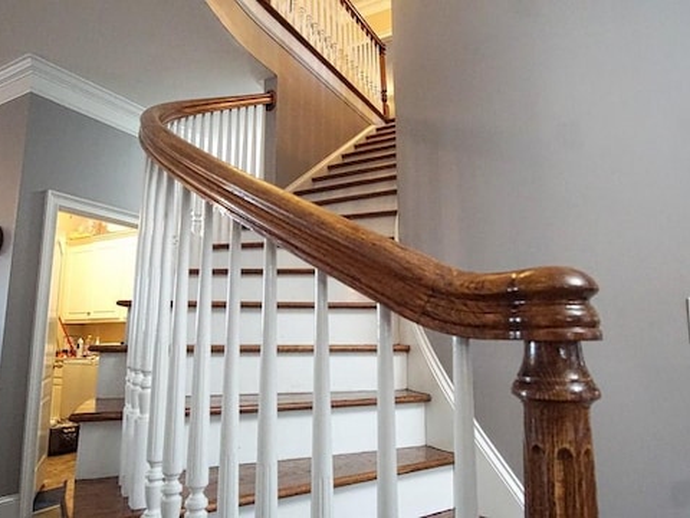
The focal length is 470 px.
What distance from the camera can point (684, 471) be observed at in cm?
127

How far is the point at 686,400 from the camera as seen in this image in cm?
129

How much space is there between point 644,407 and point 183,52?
10.2 ft

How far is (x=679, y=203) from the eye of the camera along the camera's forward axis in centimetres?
135

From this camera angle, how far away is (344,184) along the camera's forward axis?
10.8 ft

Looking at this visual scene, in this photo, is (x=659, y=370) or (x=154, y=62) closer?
(x=659, y=370)

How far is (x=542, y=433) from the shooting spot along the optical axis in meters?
0.48

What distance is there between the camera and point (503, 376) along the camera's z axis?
1.57 m

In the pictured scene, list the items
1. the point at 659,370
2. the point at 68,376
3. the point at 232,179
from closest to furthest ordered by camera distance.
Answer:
1. the point at 232,179
2. the point at 659,370
3. the point at 68,376

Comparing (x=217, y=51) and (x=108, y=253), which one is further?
(x=108, y=253)

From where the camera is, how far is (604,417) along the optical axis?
54.4 inches

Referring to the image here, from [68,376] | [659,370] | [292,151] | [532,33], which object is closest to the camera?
[659,370]

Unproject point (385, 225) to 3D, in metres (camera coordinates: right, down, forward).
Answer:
(0.23, -0.19, 2.59)

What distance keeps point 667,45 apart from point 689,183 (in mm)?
424

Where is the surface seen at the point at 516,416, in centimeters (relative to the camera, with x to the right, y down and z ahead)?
(56, 51, 153)

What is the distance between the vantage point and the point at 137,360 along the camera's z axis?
114 cm

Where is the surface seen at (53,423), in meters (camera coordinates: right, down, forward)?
(-3.03, 1.71, 4.78)

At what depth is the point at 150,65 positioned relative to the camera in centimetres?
314

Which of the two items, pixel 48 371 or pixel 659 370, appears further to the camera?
pixel 48 371

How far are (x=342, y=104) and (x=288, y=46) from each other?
979 millimetres

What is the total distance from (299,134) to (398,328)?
7.67 feet

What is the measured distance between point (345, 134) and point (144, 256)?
3555 mm

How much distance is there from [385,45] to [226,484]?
19.5ft
